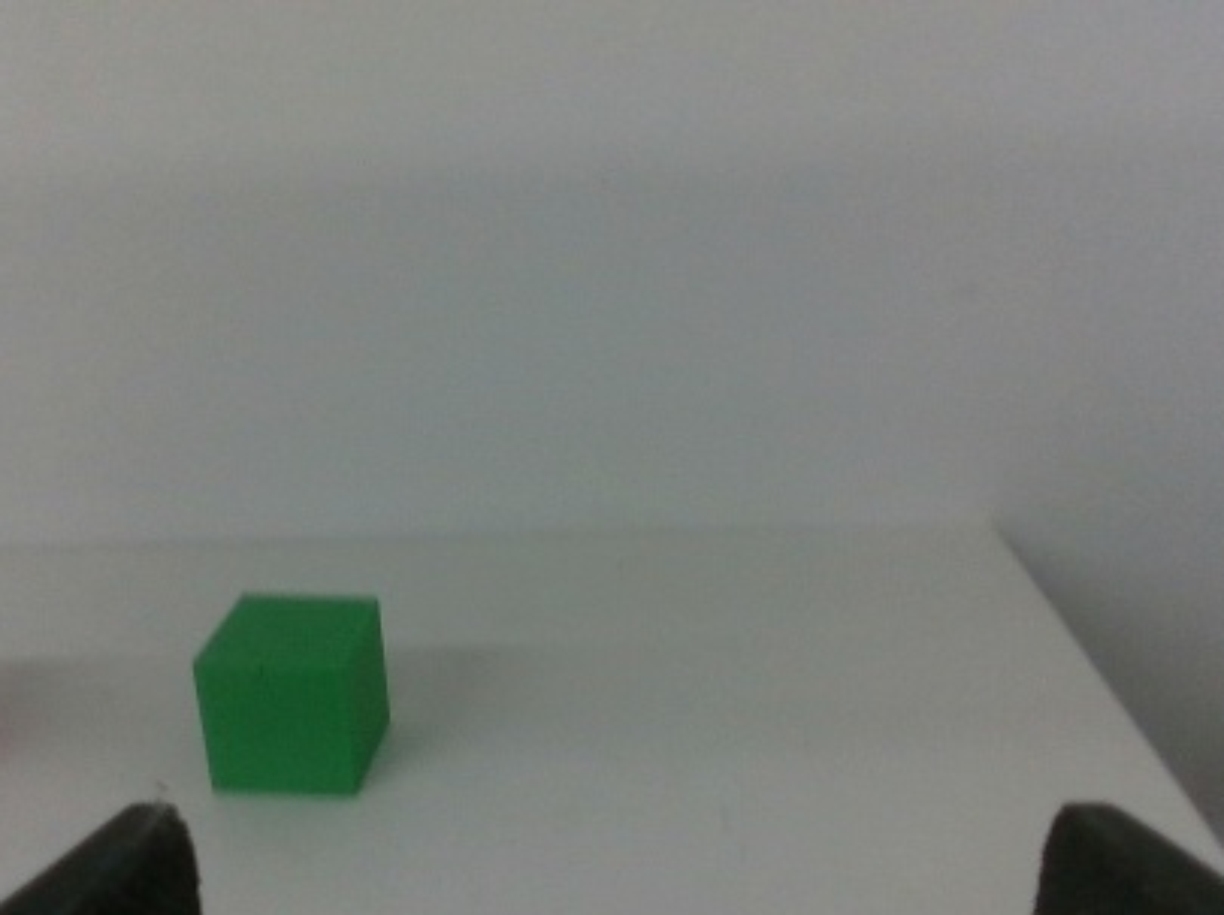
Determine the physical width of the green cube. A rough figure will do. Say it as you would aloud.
seven centimetres
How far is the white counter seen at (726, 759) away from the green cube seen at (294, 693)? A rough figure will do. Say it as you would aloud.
fifteen centimetres
